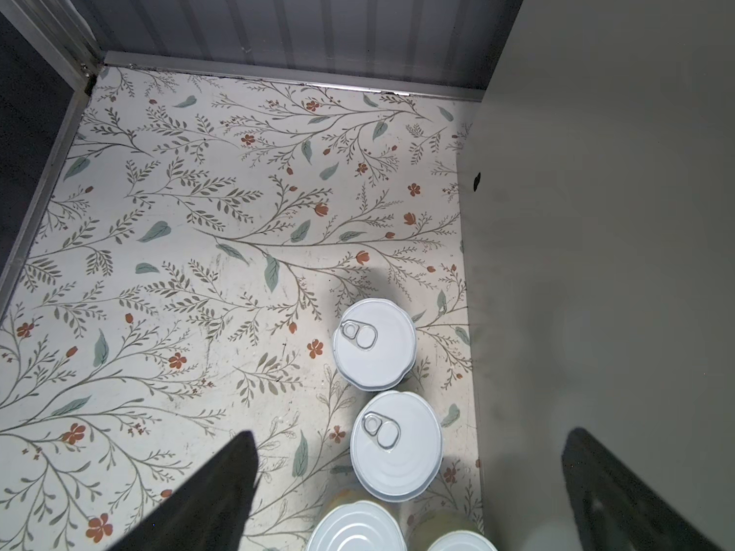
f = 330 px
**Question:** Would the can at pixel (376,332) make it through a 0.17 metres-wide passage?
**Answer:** Yes.

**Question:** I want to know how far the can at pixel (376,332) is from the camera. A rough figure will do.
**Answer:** 0.29 metres.

